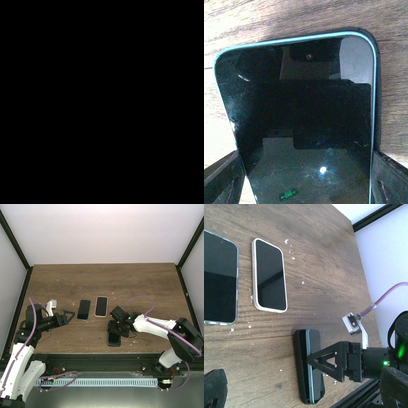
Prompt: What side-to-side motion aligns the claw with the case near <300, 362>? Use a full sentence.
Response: Measured sideways from the fingers, the position of the case near <300, 362> is 0.4 centimetres left.

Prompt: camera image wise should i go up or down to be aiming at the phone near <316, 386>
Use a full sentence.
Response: For pointing at the phone near <316, 386>, the required shift in the wrist image is down.

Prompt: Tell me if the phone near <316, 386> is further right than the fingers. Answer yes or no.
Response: Yes

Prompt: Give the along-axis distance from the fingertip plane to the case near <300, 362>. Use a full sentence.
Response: The along-axis distance from the fingertips to the case near <300, 362> works out to 21.7 centimetres.

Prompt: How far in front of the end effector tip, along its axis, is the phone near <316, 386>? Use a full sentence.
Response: Counting only the direction the gripper points, the phone near <316, 386> is ahead of the jaw tips by 19.5 centimetres.

